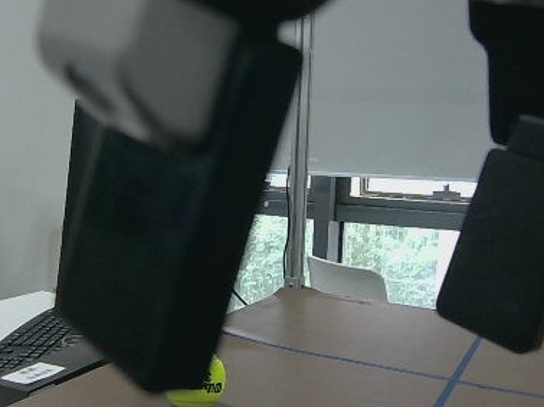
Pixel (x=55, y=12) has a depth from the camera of 6.6 centimeters.
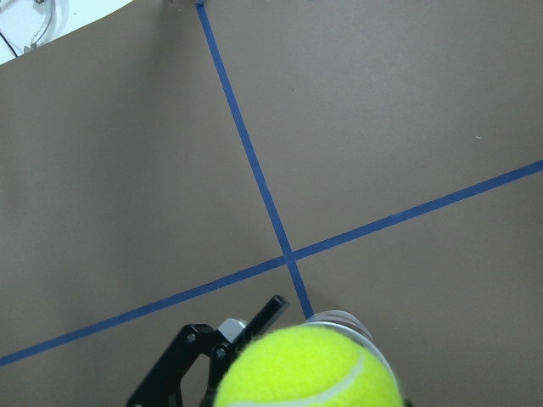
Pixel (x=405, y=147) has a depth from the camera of 43.2 centimeters.
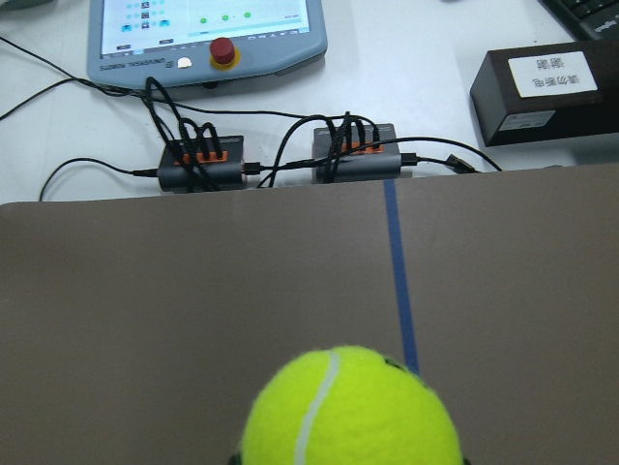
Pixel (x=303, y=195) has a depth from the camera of 39.6 centimeters.
